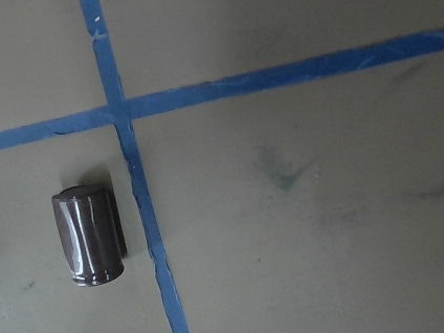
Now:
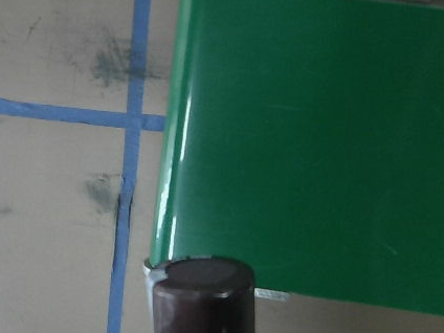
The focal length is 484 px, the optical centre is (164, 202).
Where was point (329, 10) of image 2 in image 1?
out of view
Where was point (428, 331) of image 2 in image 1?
out of view
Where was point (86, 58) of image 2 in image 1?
out of view
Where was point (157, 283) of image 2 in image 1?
out of view
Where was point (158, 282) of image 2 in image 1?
out of view
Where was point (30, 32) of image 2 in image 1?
out of view
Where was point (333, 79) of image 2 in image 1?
out of view
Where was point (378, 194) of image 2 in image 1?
out of view
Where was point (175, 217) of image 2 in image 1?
out of view
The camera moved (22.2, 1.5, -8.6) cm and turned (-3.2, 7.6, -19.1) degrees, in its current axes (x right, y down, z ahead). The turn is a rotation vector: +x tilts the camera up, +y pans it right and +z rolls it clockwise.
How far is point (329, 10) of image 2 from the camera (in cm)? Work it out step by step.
Same point in image 1: out of view, so can't triangulate
Depth by eye ≈ 22.1 cm
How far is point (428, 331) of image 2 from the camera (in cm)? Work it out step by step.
Same point in image 1: out of view, so can't triangulate
Depth by eye ≈ 33.6 cm
